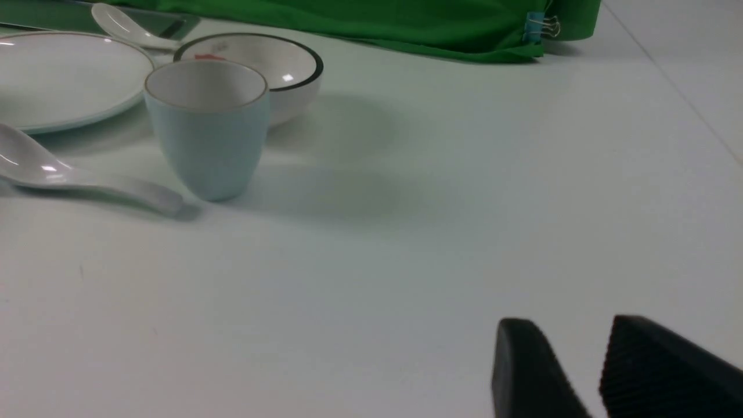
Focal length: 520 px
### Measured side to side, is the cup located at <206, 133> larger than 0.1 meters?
No.

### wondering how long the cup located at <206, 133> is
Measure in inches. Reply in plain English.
A ruler laid along the cup located at <206, 133> would read about 3.8 inches.

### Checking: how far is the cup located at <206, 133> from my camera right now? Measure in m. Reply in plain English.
The estimated depth of the cup located at <206, 133> from the camera is 0.307 meters.

